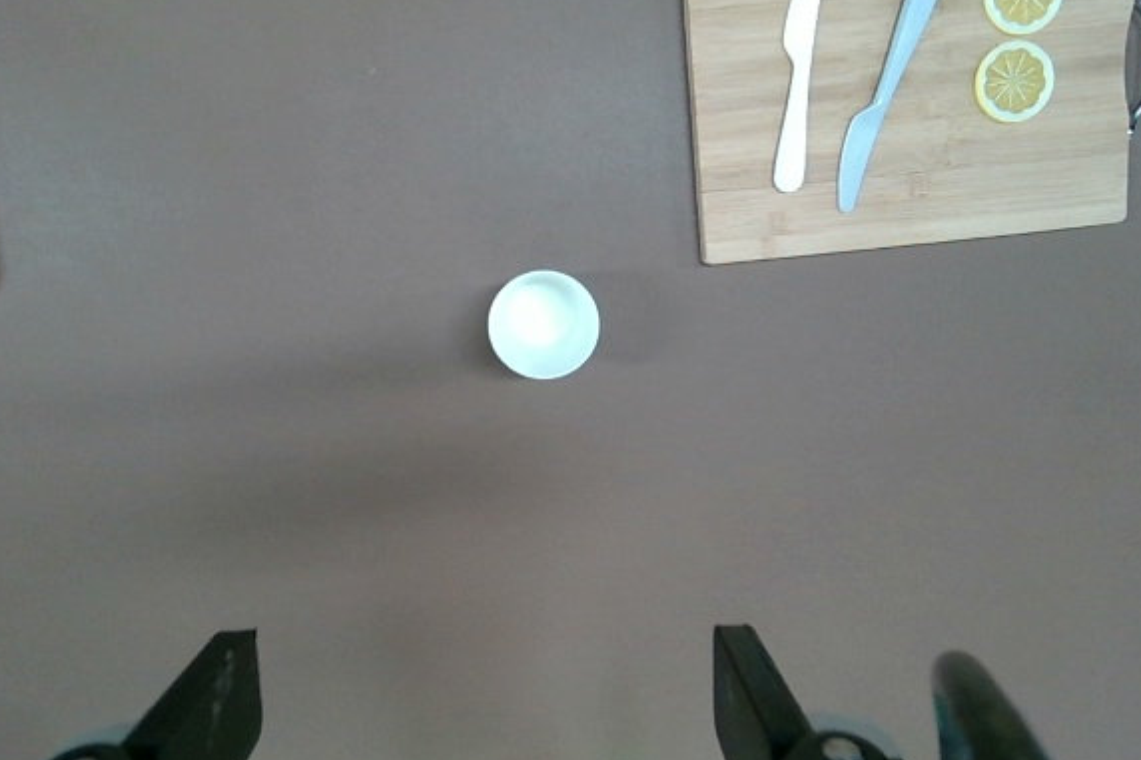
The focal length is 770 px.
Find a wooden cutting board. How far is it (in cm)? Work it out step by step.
Position in the image: (956, 174)
Opposite edges: (693, 100), (1123, 56)
Span in pixels = sqrt((1123 - 693)**2 + (100 - 56)**2) = 432 px
True span ~ 32.3 cm
Distance from the camera = focal length * true span / span in pixels = 770 * 32.3 / 432 = 57.6 cm
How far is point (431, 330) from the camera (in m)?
0.61
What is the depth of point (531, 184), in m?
0.59
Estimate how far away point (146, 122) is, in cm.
58.2
